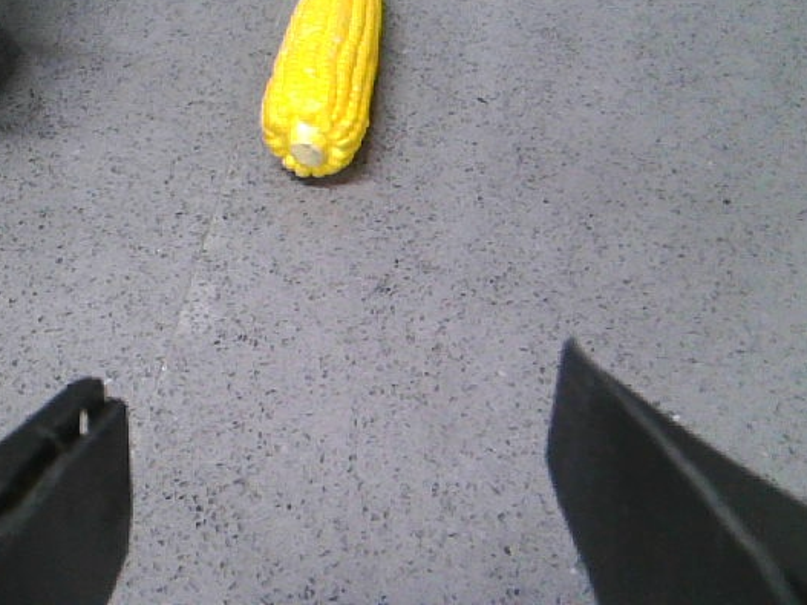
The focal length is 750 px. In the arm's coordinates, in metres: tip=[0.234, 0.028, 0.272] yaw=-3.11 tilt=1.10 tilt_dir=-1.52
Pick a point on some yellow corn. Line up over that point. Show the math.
Yellow corn: pixel (319, 88)
Where the gripper would land: below the image
Offset right in the image ~ -0.008 m
Offset up in the image ~ 0.220 m
Image right, in the arm's axes = (cos(yaw), sin(yaw)) = (cos(-3.11), sin(-3.11)) = (-1.000, -0.032)
Image up, in the arm's axes = (-sin(yaw), cos(yaw)) = (0.032, -1.000)
Move = offset right * image right + offset up * image up = -0.008 * (-1.000, -0.032) + 0.220 * (0.032, -1.000) = (0.015, -0.220) m
New position = tip + move = (0.234, 0.028) + (0.015, -0.220) = (0.249, -0.192) m
Distance to move = sqrt(0.015**2 + (-0.220)**2) = 0.221 m
Lined up to begin with (within 0.02 m)? 0.221 >= 0.02, so no
